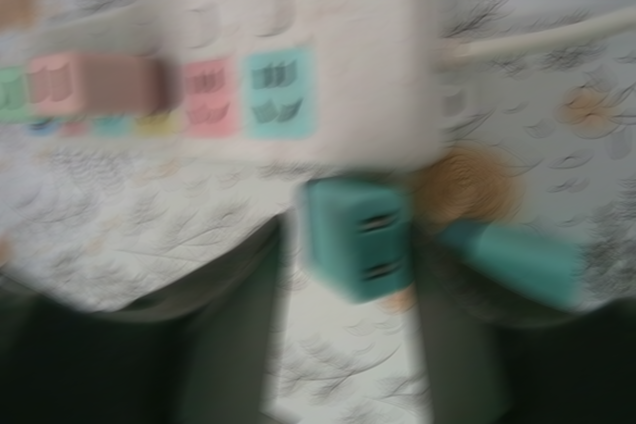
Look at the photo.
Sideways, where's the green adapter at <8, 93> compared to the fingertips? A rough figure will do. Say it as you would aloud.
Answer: left sixteen centimetres
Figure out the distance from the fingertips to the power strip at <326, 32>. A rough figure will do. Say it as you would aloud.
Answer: seven centimetres
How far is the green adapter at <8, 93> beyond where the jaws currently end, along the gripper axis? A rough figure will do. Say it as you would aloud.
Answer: seven centimetres
